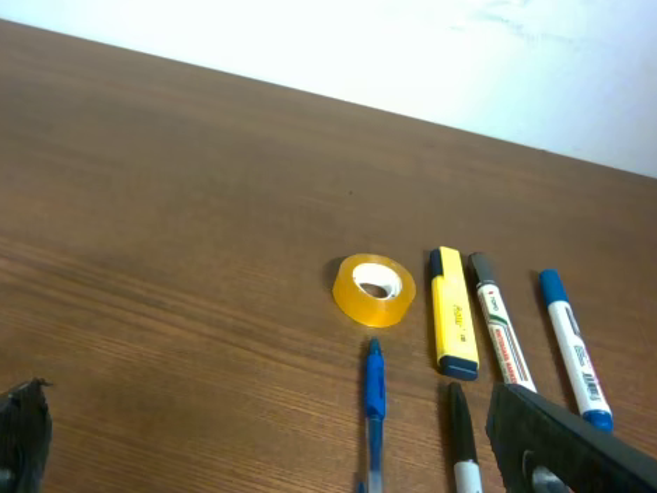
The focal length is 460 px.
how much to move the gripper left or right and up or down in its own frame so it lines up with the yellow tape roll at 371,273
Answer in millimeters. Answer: To center the yellow tape roll at 371,273 on the tool axis, the gripper moves 70 mm to the right and 89 mm down.
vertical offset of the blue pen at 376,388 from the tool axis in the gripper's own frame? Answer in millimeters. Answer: The up/down offset of the blue pen at 376,388 from the tool axis, in the gripper's frame, is 117 mm down.
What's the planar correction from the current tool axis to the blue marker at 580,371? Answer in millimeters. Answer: The alignment correction needed for the blue marker at 580,371 in the tool frame is 198 mm to the right and 128 mm down.
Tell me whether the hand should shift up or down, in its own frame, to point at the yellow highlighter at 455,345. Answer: In the end effector's frame, pointing straight at the yellow highlighter at 455,345 requires the gripper to move down.
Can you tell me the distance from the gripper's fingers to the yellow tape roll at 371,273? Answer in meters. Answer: The fingertips are 0.248 m from the yellow tape roll at 371,273.
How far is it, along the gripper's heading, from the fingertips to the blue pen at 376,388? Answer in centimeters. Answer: About 13.2 cm along the axis.
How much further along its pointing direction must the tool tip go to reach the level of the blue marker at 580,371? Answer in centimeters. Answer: About 15.9 cm along the axis.
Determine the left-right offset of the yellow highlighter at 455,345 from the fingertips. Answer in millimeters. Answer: 117 mm to the right, roughly.
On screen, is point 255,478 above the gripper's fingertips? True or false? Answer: False.
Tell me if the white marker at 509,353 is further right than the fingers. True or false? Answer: true
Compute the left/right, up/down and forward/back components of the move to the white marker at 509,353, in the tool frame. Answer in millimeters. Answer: Using the gripper's own axes, the move from the fingertips to the white marker at 509,353 is 153 mm to the right, 120 mm down and 167 mm forward.
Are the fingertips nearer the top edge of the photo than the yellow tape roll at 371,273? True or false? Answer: False.
